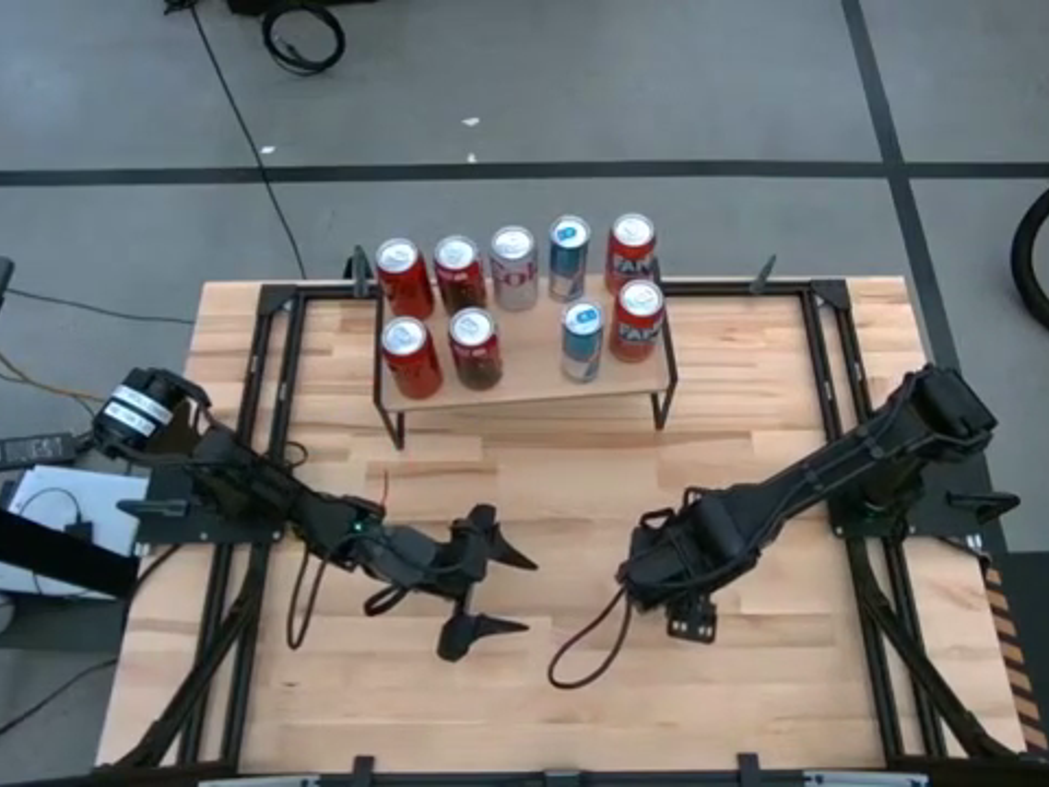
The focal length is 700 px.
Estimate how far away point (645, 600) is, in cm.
70.9
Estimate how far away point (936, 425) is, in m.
0.676
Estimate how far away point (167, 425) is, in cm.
69.7
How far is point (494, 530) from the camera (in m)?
0.884
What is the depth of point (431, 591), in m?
0.826
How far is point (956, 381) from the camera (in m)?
0.676
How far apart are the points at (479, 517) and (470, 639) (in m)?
0.150
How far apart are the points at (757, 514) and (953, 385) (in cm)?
23.1
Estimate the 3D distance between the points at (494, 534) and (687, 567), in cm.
27.0
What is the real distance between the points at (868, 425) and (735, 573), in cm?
18.8
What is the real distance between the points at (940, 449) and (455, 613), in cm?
54.8
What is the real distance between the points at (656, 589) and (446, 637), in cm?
25.2
